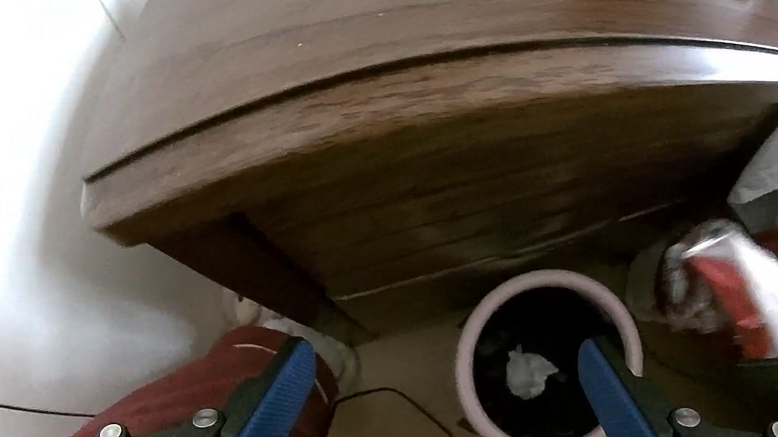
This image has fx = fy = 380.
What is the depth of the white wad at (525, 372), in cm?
45.1
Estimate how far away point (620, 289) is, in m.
0.568
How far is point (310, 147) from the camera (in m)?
0.096
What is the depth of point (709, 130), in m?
0.174
